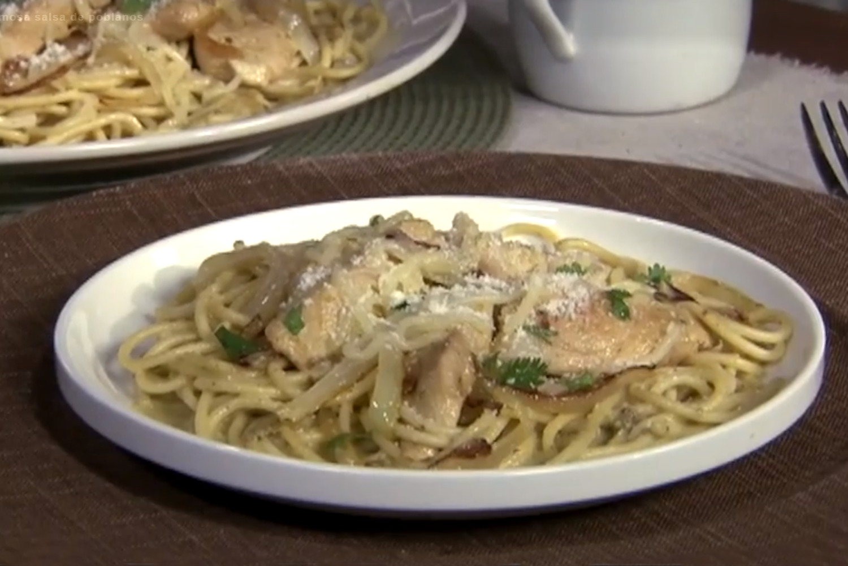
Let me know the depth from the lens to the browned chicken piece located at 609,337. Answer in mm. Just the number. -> 821
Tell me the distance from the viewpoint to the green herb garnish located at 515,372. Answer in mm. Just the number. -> 795
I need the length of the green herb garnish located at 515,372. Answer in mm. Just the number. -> 23
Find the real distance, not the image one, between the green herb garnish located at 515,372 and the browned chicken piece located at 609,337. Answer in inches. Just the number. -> 1.8
